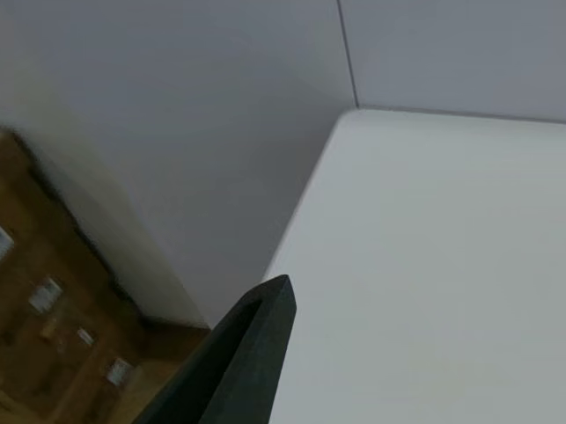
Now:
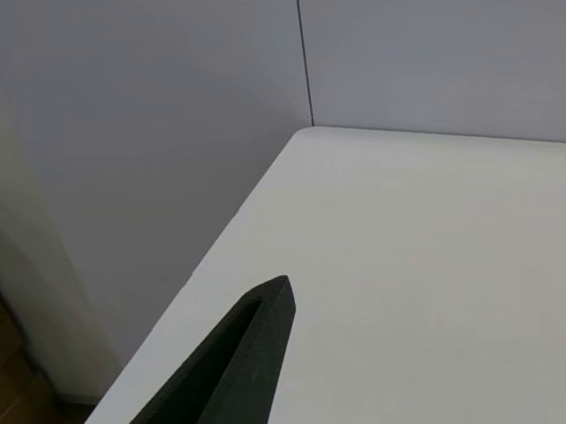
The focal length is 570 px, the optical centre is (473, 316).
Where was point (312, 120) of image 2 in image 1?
[356, 101]
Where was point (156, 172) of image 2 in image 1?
[210, 144]
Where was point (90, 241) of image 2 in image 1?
[156, 200]
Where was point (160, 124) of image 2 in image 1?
[209, 102]
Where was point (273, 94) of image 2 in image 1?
[316, 77]
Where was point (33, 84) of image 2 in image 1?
[87, 63]
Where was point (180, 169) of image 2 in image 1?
[232, 142]
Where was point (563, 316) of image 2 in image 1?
out of view
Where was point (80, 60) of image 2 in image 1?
[128, 42]
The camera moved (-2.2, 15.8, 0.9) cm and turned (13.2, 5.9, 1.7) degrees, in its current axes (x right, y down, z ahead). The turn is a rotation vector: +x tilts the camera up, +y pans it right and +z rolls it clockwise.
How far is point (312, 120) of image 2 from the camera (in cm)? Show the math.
Same point in image 1: (356, 101)
Lens distortion: small
With the camera's turn undone = (356, 101) rotated by (-13.2, -5.9, -1.7) degrees = (297, 242)
Shift in y = 242 - 120 = 122 px
Pixels from centre = 242 - 316 = -74 px
Depth = (focal length * move down - pixels from centre * move ahead) / shift = (570 * 15.8 - (-74) * 0.9) / 122 = (9006 - (-66.6)) / 122 = 9072.6 / 122 = 74.4 cm
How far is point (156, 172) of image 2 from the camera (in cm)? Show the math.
Same point in image 1: (210, 144)
Lens distortion: small
With the camera's turn undone = (210, 144) rotated by (-13.2, -5.9, -1.7) degrees = (144, 284)
Shift in y = 284 - 172 = 112 px
Pixels from centre = 284 - 316 = -32 px
Depth = (focal length * move down - pixels from centre * move ahead) / shift = (570 * 15.8 - (-32) * 0.9) / 112 = (9006 - (-28.8)) / 112 = 9034.8 / 112 = 80.7 cm
